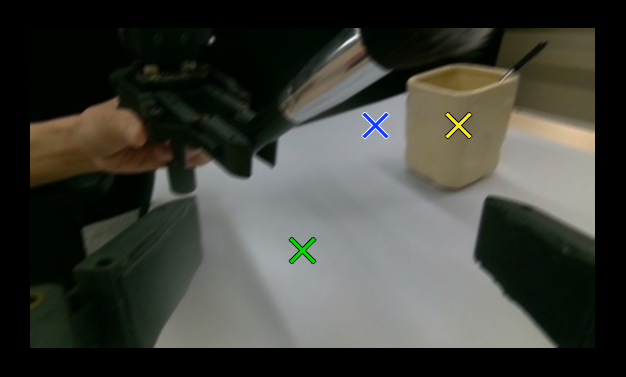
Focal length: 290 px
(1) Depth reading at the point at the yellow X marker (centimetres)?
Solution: 26.7 cm
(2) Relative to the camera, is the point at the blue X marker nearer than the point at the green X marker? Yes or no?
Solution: no
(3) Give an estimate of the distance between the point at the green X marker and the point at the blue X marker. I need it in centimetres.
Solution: 28.8 cm
